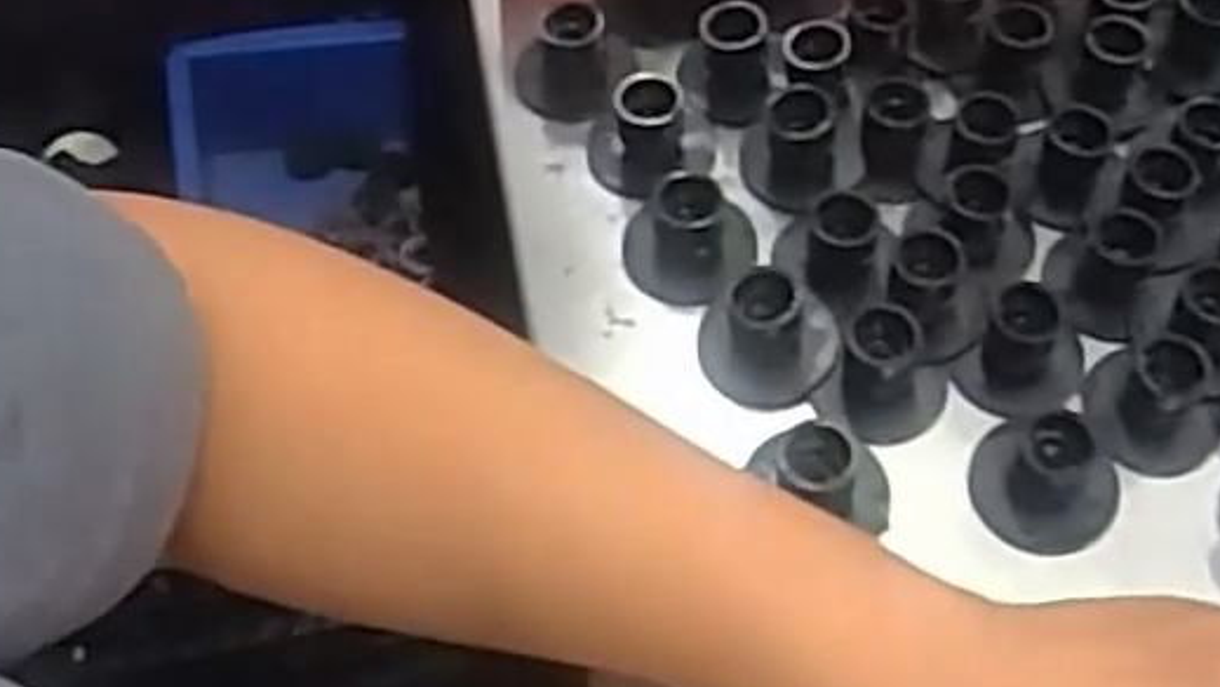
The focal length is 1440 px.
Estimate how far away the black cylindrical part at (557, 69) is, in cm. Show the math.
Endpoints: (563, 1), (563, 123)
True size: about 4.1 cm
Size in pixels = 123 - 1 = 122 px
Depth = focal length * true size / size in pixels = 1440 * 4.1 / 122 = 48.4 cm
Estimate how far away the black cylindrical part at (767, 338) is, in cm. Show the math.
Endpoints: (813, 295), (720, 393)
True size: about 4.0 cm
Size in pixels = sqrt((813 - 720)^2 + (393 - 295)^2) = 135 px
Depth = focal length * true size / size in pixels = 1440 * 4.0 / 135 = 42.7 cm
